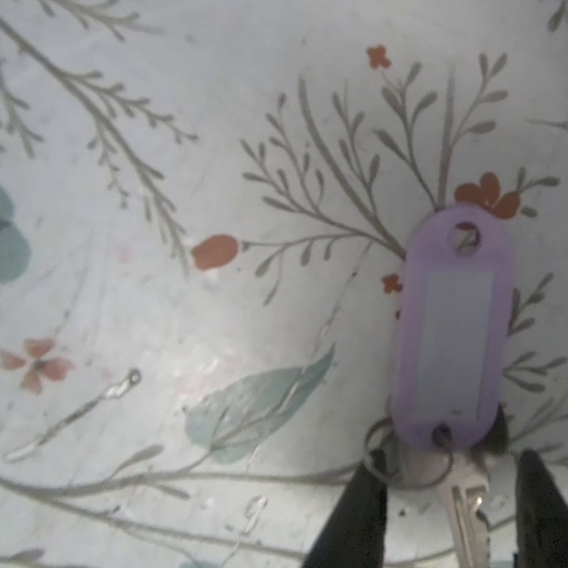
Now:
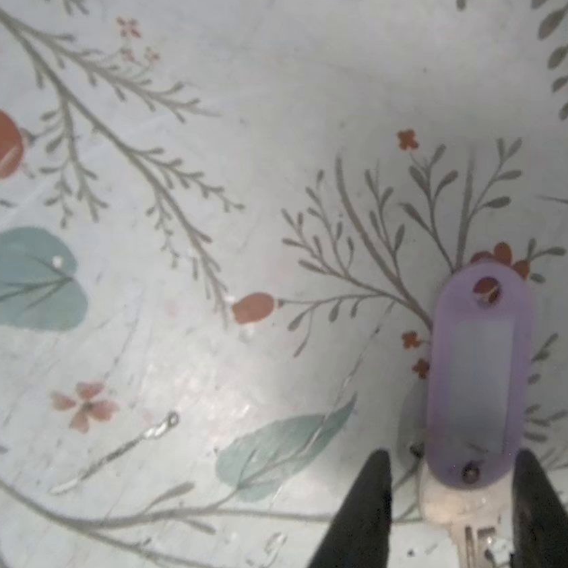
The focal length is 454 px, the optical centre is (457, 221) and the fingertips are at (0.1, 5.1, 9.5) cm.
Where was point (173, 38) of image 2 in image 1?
out of view
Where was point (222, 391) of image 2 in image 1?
[186, 344]
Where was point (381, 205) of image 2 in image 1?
[352, 132]
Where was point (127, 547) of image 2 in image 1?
[95, 516]
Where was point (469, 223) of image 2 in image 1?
[451, 151]
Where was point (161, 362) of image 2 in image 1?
[117, 315]
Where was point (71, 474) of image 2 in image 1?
[26, 439]
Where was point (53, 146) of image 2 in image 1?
out of view
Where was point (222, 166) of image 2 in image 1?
[169, 91]
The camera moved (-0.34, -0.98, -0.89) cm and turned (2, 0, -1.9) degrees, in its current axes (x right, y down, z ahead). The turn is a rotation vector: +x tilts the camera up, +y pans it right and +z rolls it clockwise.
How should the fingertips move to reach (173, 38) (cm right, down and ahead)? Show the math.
Same point in image 1: out of view, so can't triangulate
Estimated depth ≈ 8.2 cm
Right of the camera ≈ -5.1 cm
Down from the camera ≈ -3.1 cm
From the fingertips = (right, down, depth) - fingertips = (-5.1, -3.1, 8.2) - (0.1, 5.1, 9.5) = (-5.2, -8.2, -1.3) cm
Between the fingers? no
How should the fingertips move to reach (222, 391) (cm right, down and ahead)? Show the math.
Same point in image 1: (186, 344)
Lens distortion: small
Without the rotation = (186, 344) rotated by (-2, 0, 1.9) degrees = (179, 352)
Parallax in x = 179 - 222 = -43 px
Pixels from centre = 179 - 457 = -278 px
Depth = (focal length * move right - pixels from centre * move ahead) / parallax = (454 * (-0.34) - (-278) * (-0.89)) / (-43) = (-154.36 - 247.42) / (-43) = -401.78 / (-43) = 9.3 cm
Right of the camera ≈ -4.8 cm
Down from the camera ≈ 3.3 cm
From the fingertips = (right, down, depth) - fingertips = (-4.8, 3.3, 9.3) - (0.1, 5.1, 9.5) = (-4.9, -1.8, -0.2) cm
Between the fingers? maybe
